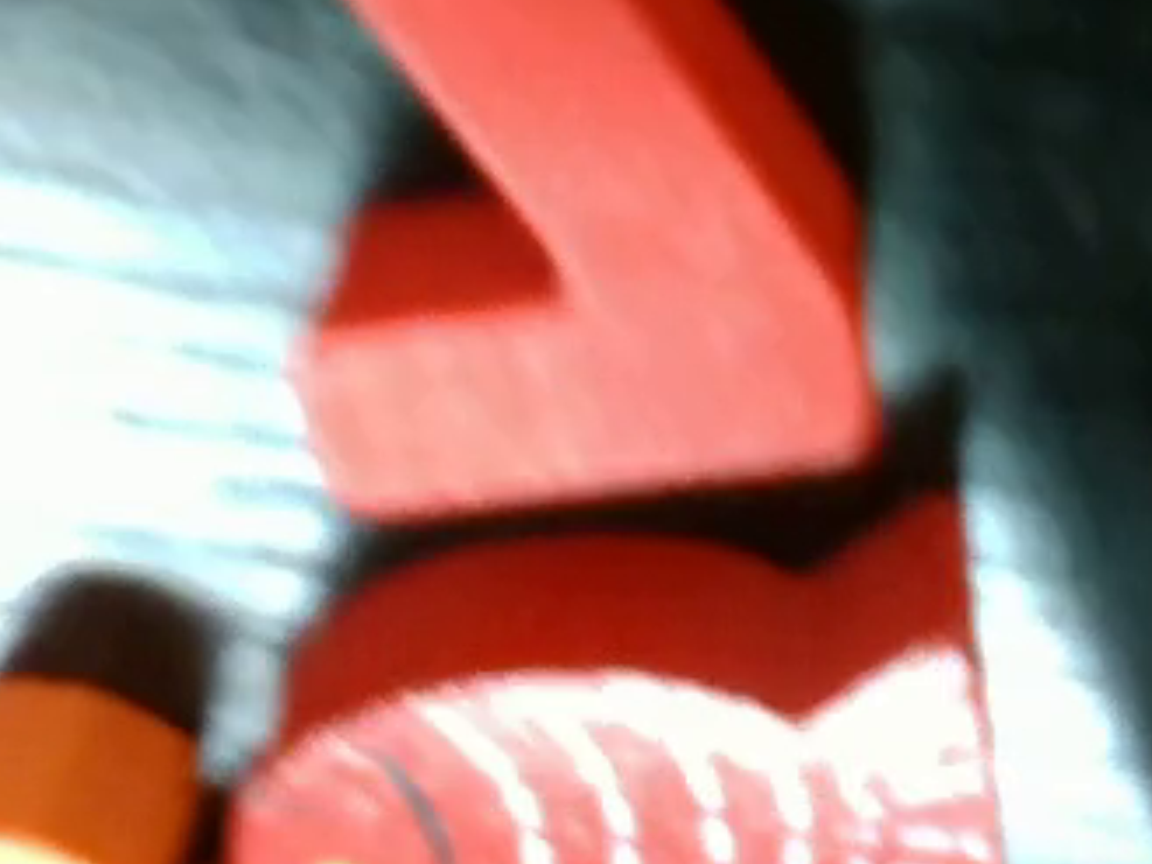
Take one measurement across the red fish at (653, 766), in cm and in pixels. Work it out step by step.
Real span: about 3.9 cm
Opposite edges: (228, 816), (986, 727)
Apparent span = sqrt((986 - 228)^2 + (816 - 727)^2) = 763 px
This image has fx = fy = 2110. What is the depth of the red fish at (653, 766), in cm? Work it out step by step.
Distance from the camera = focal length * real span / apparent span = 2110 * 3.9 / 763 = 10.8 cm
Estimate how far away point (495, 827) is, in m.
0.107
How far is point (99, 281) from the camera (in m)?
0.104
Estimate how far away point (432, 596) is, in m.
0.109
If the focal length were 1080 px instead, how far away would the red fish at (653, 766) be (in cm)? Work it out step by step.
Distance from the camera = focal length * real span / apparent span = 1080 * 3.9 / 763 = 5.5 cm
